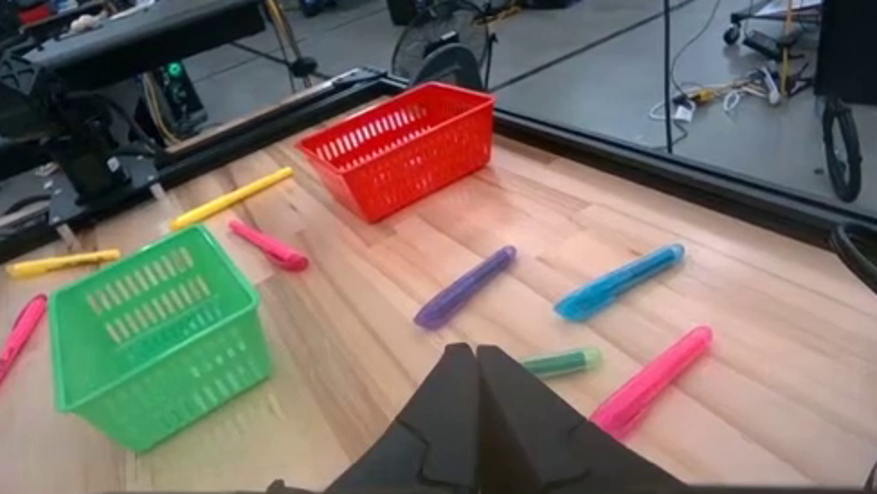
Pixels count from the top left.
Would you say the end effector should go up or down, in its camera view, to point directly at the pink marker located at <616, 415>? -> down
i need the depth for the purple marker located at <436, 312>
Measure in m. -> 0.356 m
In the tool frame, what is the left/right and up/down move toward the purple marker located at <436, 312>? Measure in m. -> 0.001 m right, then 0.092 m down
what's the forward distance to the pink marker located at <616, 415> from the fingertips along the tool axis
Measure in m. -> 0.125 m
